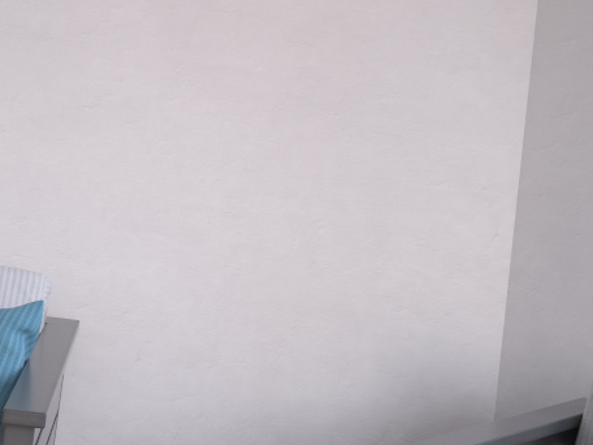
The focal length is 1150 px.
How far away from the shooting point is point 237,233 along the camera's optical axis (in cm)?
273

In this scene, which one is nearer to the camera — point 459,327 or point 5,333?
point 5,333

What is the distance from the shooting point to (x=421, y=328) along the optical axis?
110 inches

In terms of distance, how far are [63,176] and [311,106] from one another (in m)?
0.61

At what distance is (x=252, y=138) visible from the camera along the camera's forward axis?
8.95 ft

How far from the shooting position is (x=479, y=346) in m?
2.81

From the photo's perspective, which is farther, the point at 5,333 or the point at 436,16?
the point at 436,16

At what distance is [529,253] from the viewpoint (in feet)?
9.14

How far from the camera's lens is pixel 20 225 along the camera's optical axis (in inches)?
105

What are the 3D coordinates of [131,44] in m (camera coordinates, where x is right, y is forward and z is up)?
(-0.39, 2.68, 0.42)

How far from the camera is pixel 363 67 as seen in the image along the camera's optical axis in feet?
9.04

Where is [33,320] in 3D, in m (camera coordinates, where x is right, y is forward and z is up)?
(-0.50, 2.16, -0.19)

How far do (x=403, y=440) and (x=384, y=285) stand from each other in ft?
1.19

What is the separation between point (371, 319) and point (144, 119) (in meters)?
0.71

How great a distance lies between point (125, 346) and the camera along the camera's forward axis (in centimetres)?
271

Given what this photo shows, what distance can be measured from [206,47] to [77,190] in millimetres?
455

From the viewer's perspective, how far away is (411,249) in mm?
2783

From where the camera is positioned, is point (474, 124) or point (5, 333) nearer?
point (5, 333)

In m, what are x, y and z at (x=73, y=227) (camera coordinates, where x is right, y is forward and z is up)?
(-0.52, 2.68, -0.01)

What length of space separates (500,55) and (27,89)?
113 cm

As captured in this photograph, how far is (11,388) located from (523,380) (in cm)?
124
